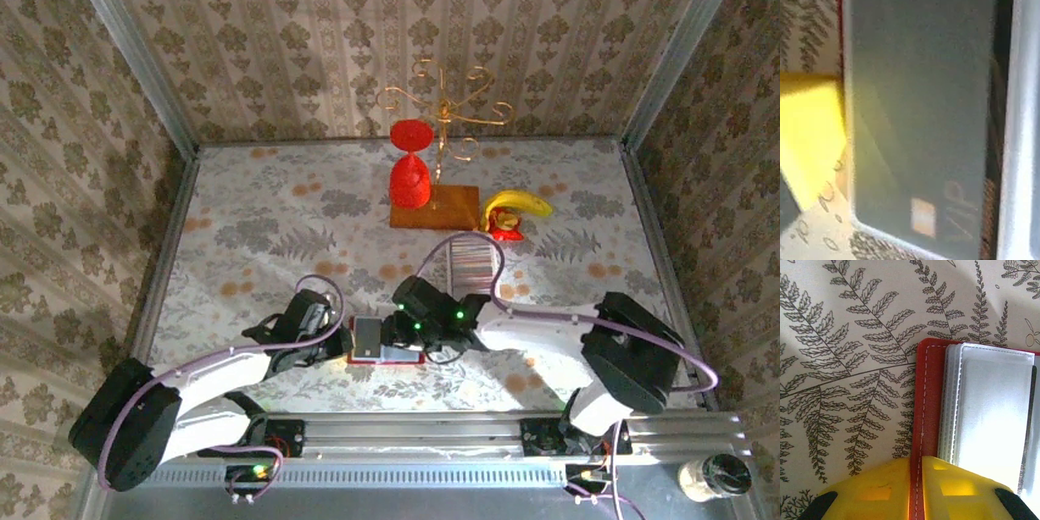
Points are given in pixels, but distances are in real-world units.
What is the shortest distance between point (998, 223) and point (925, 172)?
2.6 cm

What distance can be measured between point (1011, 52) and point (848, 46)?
5.7cm

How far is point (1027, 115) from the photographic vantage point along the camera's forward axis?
0.414 feet

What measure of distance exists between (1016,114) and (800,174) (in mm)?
64

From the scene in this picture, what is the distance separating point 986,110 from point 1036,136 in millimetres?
15

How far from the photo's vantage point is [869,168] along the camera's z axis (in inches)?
6.57

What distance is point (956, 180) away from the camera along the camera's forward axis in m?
0.15

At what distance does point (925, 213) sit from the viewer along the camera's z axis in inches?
6.16

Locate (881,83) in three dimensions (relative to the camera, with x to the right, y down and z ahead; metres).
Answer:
(-0.008, -0.014, 0.154)

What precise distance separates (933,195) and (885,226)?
0.083 ft

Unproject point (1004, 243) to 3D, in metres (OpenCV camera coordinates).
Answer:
(0.026, 0.031, 0.141)

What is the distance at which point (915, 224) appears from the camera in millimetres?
161

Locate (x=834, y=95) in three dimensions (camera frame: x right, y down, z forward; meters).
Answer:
(-0.023, -0.011, 0.167)

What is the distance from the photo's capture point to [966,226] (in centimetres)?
14.8

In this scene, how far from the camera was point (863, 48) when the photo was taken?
0.15 metres

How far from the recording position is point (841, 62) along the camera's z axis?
0.18 meters

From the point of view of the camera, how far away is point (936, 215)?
0.15 meters
